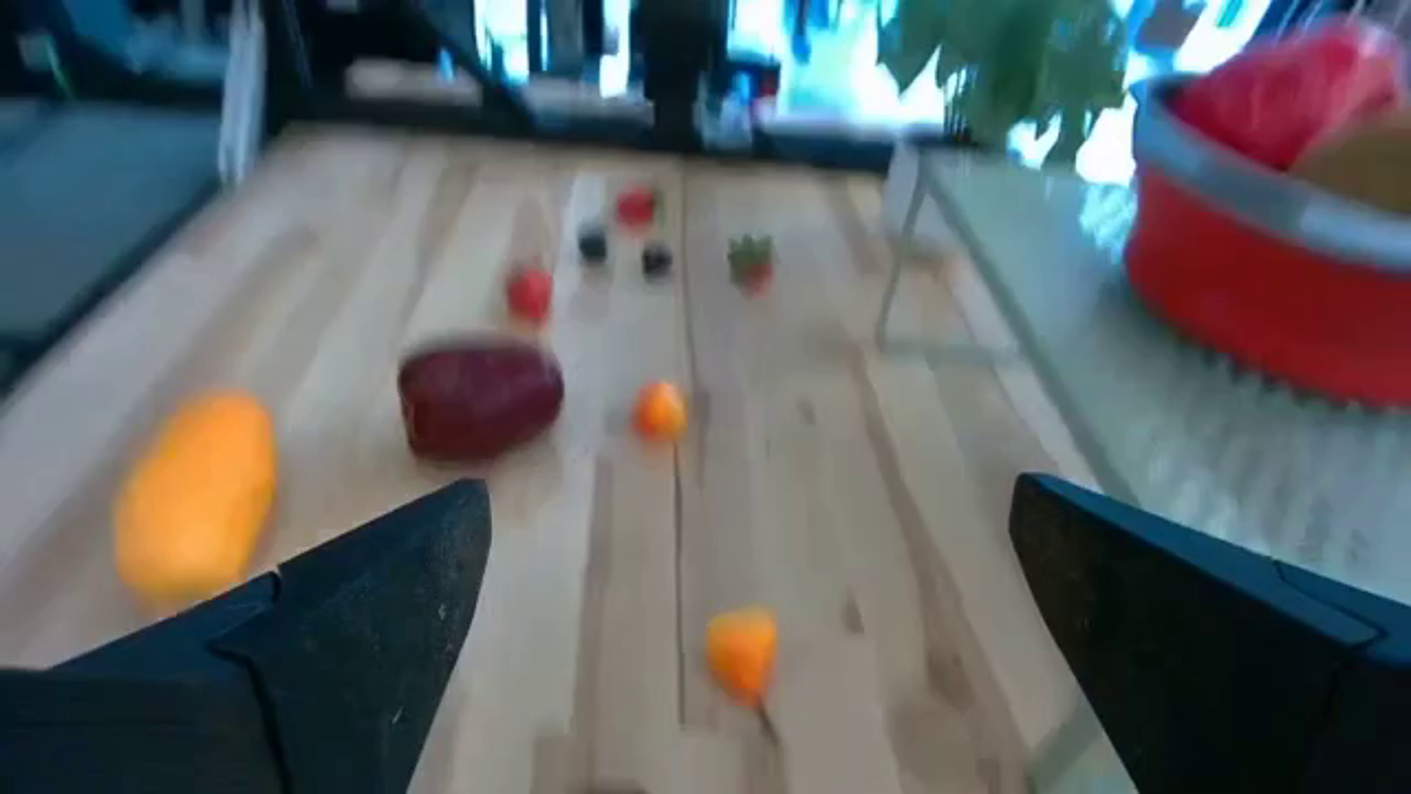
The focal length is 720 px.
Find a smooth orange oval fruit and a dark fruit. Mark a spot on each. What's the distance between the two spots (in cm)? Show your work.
Smooth orange oval fruit: at (199, 488), depth ≈ 30.0 cm
Dark fruit: at (477, 384), depth ≈ 35.5 cm
Difference across the image ≈ 11.0 cm
Depth difference = 35.5 - 30.0 = 5.5 cm
Distance = √(difference across the image² + depth difference²) = √(11.0² + 5.5²) = 12.3 cm
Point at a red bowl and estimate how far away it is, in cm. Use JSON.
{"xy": [1266, 263], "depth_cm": 23.6}
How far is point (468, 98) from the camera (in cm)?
72.2
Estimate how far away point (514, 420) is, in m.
0.368
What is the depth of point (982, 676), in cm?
32.4
